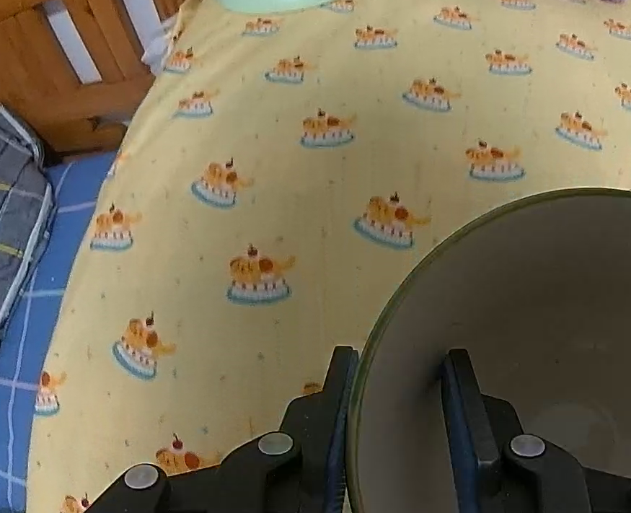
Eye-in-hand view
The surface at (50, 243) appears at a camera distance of 683mm.
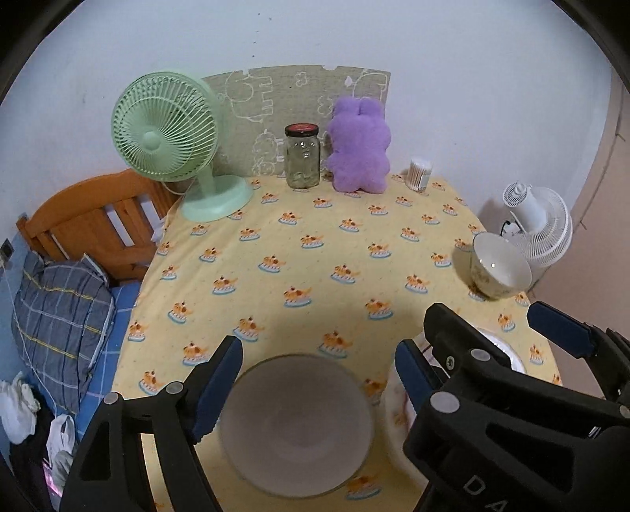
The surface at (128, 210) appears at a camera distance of 547mm.
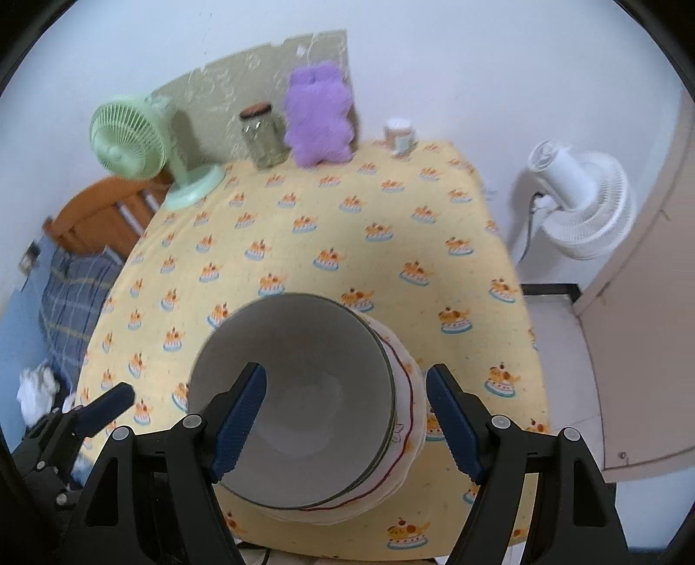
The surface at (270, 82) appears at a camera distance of 422mm.
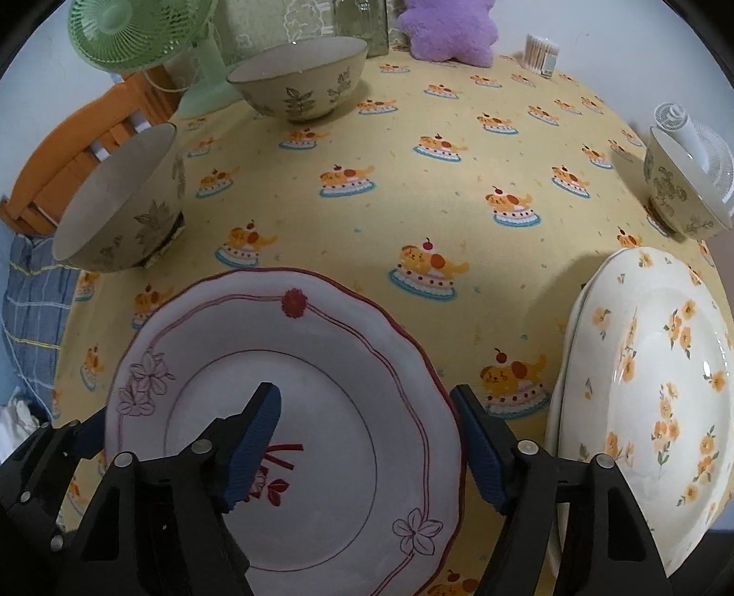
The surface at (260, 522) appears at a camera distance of 99mm.
